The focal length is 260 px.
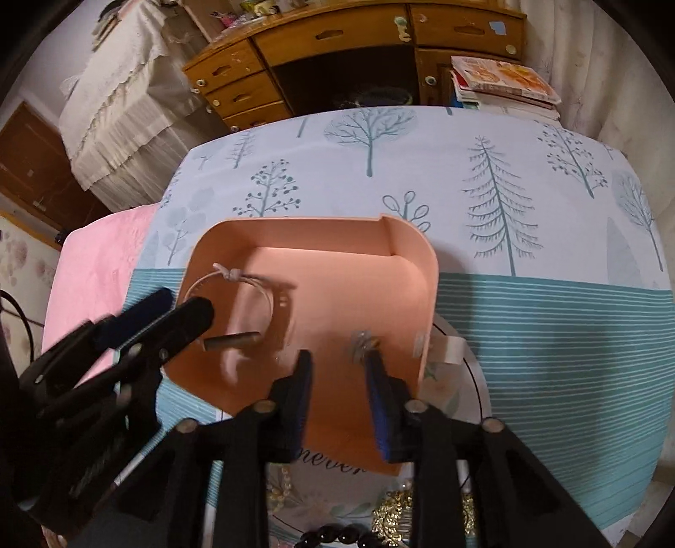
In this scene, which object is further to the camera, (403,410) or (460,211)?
(460,211)

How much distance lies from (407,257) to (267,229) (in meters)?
0.101

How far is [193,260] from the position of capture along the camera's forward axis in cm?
17.8

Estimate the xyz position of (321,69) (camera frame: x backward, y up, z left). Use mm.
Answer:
(-802, 950, 75)

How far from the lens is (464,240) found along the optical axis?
16.8cm

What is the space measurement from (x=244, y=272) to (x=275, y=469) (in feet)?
0.533

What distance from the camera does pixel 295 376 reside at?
0.321 feet

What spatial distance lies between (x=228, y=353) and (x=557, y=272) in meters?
0.265

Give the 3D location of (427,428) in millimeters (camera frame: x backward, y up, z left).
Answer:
(-65, -41, -26)

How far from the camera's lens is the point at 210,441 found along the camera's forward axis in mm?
61

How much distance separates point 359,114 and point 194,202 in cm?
22.4

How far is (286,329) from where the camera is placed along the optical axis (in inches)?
7.26

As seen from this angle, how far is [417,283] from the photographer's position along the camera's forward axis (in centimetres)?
16.7

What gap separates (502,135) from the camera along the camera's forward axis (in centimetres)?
18.5

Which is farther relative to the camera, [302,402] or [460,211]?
[460,211]

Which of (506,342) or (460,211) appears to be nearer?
(506,342)

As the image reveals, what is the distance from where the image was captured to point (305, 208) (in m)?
0.216

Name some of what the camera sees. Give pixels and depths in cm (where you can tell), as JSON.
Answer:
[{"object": "pale pink watch", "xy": [249, 304], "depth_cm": 20.0}, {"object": "peach tray", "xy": [414, 253]}]
